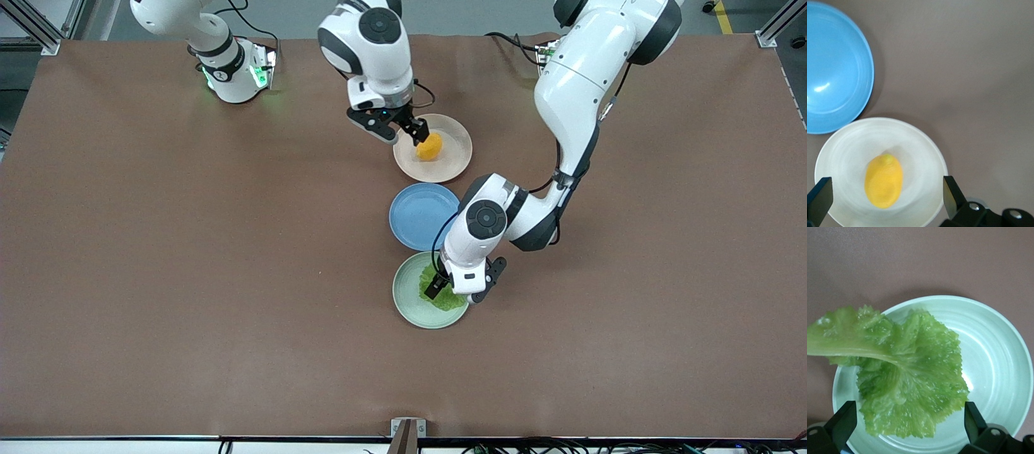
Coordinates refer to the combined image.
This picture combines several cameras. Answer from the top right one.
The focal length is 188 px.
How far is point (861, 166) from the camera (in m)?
0.319
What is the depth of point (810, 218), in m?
0.113
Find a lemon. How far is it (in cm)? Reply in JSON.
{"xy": [883, 180], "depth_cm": 27.9}
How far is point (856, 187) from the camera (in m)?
0.326
